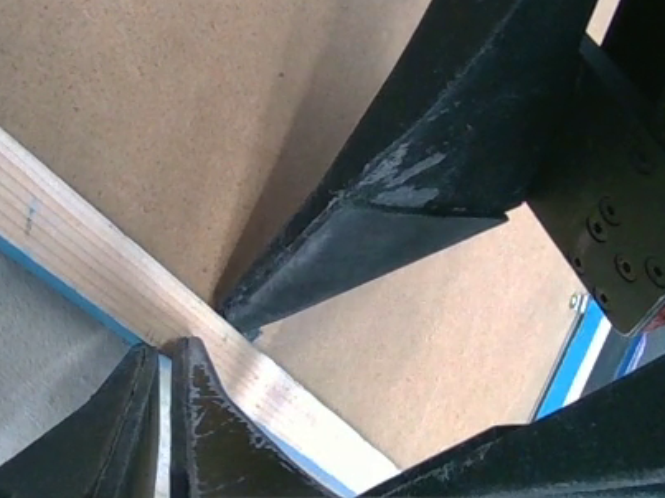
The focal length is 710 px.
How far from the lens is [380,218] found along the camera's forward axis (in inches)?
5.98

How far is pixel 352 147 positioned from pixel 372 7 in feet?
0.209

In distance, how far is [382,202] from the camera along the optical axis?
0.147 m

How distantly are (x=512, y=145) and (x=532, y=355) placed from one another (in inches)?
7.41

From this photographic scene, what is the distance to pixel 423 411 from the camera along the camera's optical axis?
0.258m

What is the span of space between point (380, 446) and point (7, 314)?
14.2 centimetres

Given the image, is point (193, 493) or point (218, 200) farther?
point (218, 200)

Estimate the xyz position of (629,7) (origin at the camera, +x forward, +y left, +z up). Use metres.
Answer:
(0.140, -0.053, 0.044)

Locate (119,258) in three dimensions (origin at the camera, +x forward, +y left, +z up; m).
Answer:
(0.134, 0.042, -0.002)

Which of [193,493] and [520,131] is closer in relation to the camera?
[193,493]

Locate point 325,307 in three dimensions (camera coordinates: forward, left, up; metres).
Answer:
(0.202, 0.003, -0.016)

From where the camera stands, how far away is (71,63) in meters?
0.125

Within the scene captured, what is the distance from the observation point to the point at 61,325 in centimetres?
14.4

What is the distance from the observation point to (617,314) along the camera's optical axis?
163mm

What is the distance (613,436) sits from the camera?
0.351ft

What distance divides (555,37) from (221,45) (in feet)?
0.218

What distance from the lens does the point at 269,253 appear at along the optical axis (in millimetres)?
155

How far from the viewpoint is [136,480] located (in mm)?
83

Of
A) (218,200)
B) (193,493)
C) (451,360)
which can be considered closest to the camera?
(193,493)

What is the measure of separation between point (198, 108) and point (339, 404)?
0.104 m

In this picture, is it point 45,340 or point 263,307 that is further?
point 263,307

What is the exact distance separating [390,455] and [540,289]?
10.6 cm

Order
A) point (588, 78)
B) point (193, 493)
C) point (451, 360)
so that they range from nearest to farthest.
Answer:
point (193, 493)
point (588, 78)
point (451, 360)
